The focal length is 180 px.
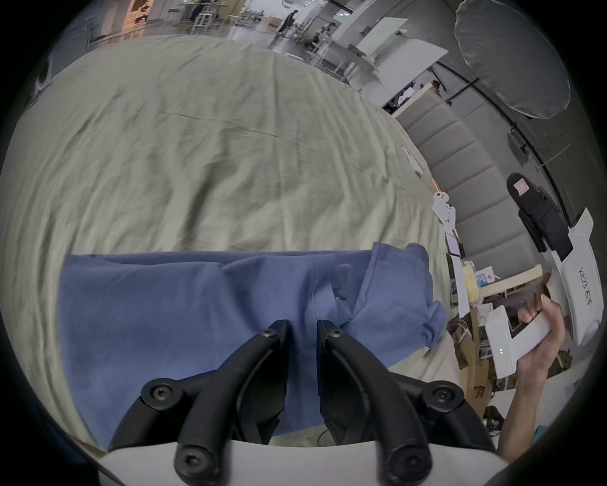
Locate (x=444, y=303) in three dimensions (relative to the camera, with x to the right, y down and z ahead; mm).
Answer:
(343, 146, 336)

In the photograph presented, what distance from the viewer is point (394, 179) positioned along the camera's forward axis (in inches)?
15.49

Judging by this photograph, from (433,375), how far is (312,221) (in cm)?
39.4

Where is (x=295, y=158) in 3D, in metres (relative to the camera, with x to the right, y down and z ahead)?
(-0.011, -0.114, 0.224)

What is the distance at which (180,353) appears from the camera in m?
0.088

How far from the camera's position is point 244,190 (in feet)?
0.547

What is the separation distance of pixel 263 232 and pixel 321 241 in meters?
0.066

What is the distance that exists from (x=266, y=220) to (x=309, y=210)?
0.055 m

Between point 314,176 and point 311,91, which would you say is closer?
point 314,176

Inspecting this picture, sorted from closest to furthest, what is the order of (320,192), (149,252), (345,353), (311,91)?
(345,353), (149,252), (320,192), (311,91)

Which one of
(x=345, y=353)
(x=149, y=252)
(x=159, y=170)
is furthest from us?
(x=159, y=170)

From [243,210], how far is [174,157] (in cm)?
9.5

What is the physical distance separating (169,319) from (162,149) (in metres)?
0.162

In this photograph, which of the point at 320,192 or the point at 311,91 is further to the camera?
the point at 311,91

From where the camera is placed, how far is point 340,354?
0.070 meters

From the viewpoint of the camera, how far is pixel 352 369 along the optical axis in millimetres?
60

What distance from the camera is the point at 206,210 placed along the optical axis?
0.140 m

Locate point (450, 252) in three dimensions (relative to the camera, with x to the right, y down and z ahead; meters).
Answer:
(0.498, 0.028, 0.480)

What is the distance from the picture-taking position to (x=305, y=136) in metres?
0.260

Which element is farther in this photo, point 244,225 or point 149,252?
point 244,225

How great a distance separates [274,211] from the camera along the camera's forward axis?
0.177 meters

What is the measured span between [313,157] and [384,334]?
243mm

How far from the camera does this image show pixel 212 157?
15.9 cm
